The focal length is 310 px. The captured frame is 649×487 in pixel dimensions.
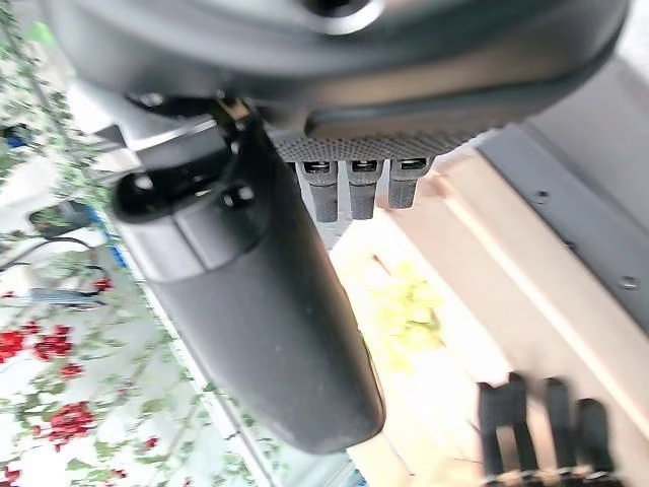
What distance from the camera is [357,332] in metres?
0.089

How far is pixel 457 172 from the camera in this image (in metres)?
0.266

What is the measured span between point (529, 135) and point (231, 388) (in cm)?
35.7

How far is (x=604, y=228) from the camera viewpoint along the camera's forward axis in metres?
0.271

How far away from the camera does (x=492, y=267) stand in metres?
0.252

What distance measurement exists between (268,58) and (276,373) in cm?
6.5

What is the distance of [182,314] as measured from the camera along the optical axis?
0.210ft

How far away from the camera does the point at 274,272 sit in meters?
0.062

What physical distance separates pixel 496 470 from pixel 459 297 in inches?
4.65

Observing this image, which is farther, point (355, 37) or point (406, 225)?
point (406, 225)

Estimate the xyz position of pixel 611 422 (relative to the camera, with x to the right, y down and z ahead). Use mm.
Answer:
(212, 123, 221)

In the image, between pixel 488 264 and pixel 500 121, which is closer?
pixel 500 121

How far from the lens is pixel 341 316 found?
0.079 m

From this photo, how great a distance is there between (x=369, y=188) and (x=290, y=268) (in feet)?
0.361

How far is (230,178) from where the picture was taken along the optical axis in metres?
0.053

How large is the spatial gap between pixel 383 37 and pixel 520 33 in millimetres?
19

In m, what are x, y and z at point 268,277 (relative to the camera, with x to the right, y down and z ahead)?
(-0.011, 0.005, 0.061)

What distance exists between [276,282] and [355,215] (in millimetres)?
131

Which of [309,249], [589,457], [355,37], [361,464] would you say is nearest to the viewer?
[355,37]

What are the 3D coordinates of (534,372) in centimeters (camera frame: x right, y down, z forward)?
(16.1, 9.0, 23.4)

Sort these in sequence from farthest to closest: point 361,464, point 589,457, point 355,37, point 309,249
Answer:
point 361,464, point 589,457, point 309,249, point 355,37

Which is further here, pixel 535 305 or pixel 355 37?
pixel 535 305

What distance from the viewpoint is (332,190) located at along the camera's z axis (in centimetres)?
15.7
